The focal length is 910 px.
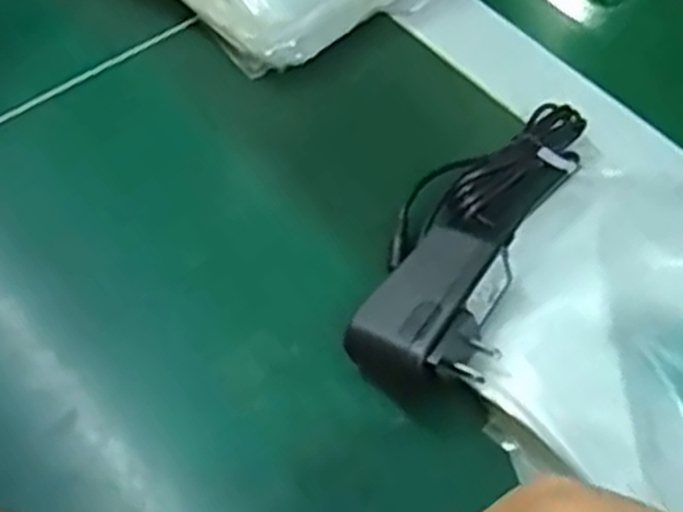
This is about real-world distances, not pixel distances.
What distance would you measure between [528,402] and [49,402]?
20.0 cm

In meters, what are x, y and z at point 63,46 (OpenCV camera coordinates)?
(-0.153, -0.116, 0.508)

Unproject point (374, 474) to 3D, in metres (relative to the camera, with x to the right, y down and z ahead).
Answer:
(0.014, 0.088, 0.370)

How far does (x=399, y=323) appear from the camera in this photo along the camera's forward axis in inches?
14.85

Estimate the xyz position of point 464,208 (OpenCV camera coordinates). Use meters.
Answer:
(0.059, -0.023, 0.435)

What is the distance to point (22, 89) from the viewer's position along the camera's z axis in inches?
19.34

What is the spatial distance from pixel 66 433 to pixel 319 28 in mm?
250

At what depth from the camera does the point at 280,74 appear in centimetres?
50.5

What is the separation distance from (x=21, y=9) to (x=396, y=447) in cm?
35.5

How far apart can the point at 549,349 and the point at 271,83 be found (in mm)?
219

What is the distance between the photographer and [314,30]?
497mm

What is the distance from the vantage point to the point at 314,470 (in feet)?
1.215

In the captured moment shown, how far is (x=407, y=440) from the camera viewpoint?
0.381m

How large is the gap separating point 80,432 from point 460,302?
0.167 meters

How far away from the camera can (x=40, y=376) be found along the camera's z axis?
1.301 ft

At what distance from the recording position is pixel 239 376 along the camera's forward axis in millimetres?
400

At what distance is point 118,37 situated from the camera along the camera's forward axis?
0.510m
